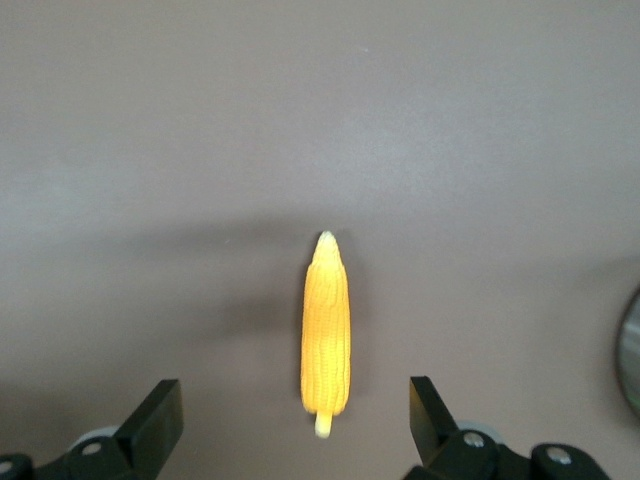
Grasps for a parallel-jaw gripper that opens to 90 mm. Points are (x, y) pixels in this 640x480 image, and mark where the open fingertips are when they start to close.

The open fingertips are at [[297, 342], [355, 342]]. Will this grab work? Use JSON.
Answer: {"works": true}

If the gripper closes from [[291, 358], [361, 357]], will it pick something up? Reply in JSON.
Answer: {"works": true}

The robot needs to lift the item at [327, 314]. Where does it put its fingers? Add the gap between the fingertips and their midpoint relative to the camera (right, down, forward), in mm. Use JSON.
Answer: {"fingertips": [[292, 339], [359, 339]], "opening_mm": 68, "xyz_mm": [4, 100, 394]}

